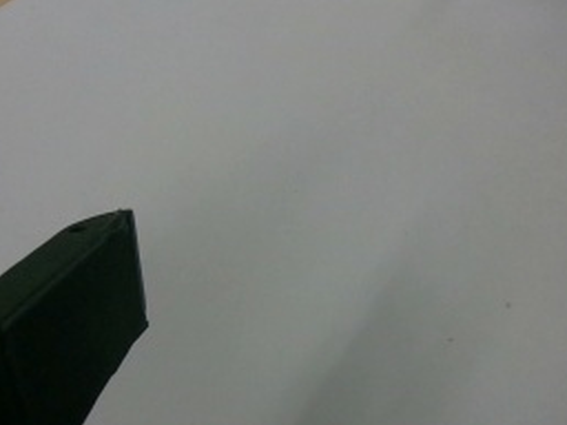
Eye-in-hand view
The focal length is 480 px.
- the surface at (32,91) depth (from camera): 0.277 metres
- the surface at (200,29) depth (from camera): 0.292 metres
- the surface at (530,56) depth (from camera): 0.241 metres
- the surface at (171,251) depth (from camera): 0.206 metres
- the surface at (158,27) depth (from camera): 0.298 metres
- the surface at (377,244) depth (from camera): 0.193 metres
